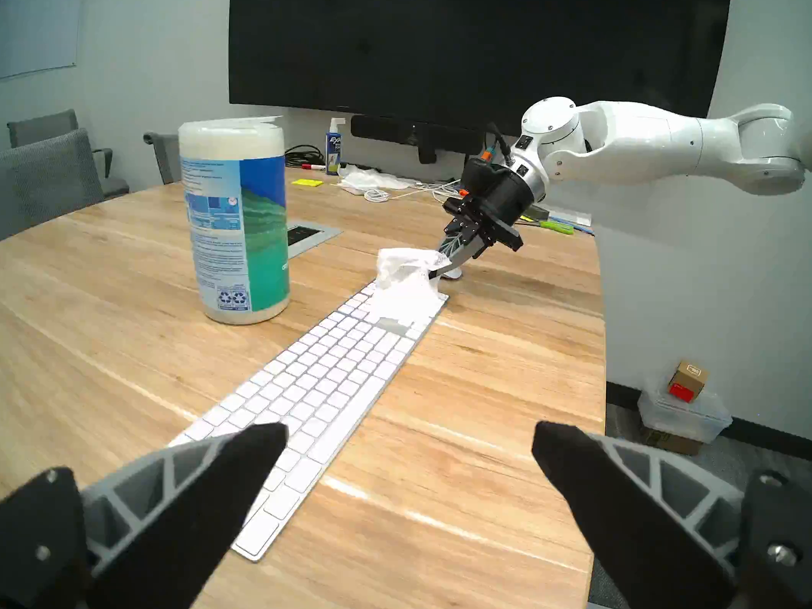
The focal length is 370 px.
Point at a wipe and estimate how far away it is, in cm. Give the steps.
Position in the image: (404, 296)
Edges: (376, 278), (437, 292)
Apparent size = √((437 − 376)² + (292 − 278)²) = 63 px
True size ≈ 8.8 cm
Distance from the camera = focal length × true size / apparent size = 370 × 8.8 / 63 = 51.7 cm
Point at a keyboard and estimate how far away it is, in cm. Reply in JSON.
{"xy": [319, 388], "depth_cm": 34.0}
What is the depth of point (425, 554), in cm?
23.1
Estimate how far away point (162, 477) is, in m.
0.069
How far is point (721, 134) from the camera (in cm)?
39.0
